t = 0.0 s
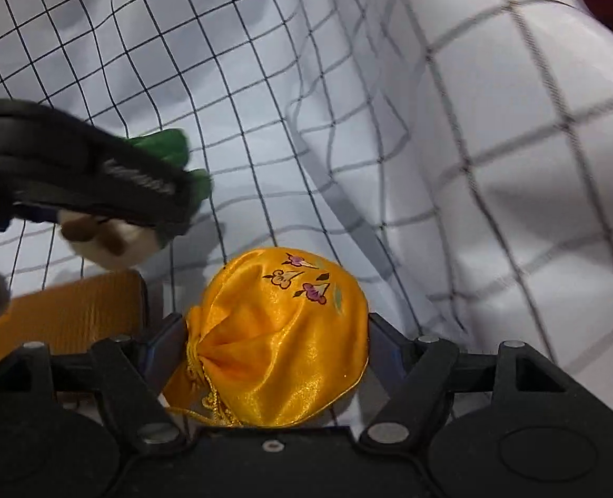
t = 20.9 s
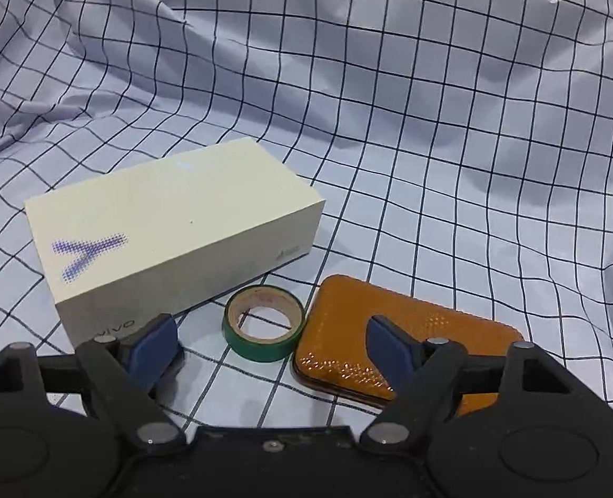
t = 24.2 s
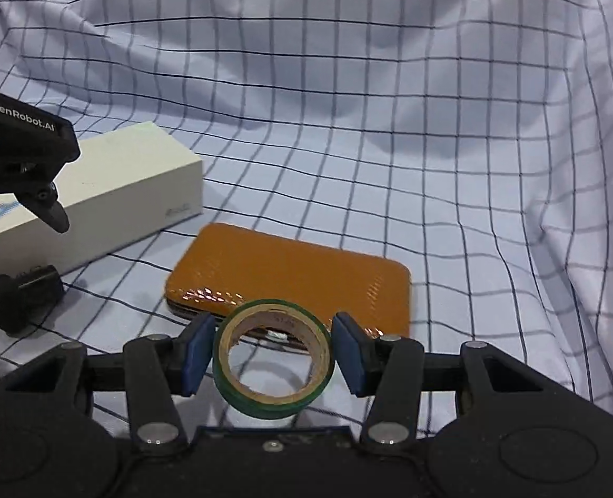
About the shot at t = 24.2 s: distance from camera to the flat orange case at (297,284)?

Around 24.0 cm.

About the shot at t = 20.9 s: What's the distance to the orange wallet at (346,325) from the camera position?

Roughly 22.7 cm.

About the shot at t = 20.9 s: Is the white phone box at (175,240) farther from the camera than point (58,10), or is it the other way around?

Farther: point (58,10)

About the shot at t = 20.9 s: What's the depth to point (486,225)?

Looks like 35.3 cm.

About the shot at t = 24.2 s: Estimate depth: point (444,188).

The camera is 37.7 cm from point (444,188).

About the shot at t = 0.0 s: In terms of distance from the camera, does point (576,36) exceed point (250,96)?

No.

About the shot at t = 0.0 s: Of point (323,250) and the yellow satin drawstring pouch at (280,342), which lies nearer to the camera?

Should be the yellow satin drawstring pouch at (280,342).

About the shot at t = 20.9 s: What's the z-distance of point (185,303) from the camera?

Depth: 23.0 cm.

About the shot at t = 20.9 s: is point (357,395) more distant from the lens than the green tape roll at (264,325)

No.

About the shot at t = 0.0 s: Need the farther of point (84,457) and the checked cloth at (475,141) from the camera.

That would be the checked cloth at (475,141).

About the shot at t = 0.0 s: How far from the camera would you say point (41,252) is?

Somewhere near 26.2 cm.

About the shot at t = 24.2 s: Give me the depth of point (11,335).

I'd estimate 19.3 cm.

